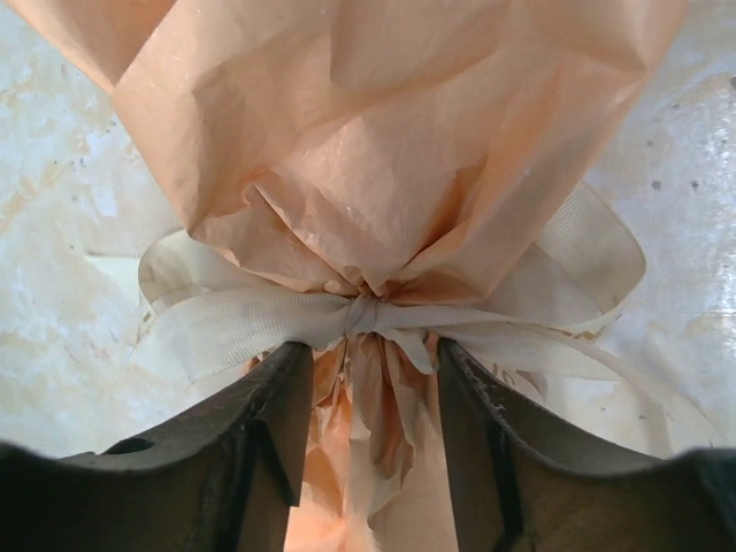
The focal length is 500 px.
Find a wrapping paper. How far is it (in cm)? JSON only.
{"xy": [368, 135], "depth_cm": 11.9}
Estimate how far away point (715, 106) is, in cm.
13.8
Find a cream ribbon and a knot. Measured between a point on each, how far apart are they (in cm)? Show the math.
Cream ribbon: pixel (227, 313), depth ~ 14.5 cm
Knot: pixel (361, 311), depth ~ 14.1 cm
Difference across the image ~ 3.9 cm
Depth difference = 14.5 - 14.1 = 0.4 cm
Straight-line distance = sqrt(difference across the image**2 + depth difference**2) = sqrt(3.9**2 + 0.4**2) = 3.9 cm
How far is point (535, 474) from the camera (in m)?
0.058
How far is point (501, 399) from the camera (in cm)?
9.6
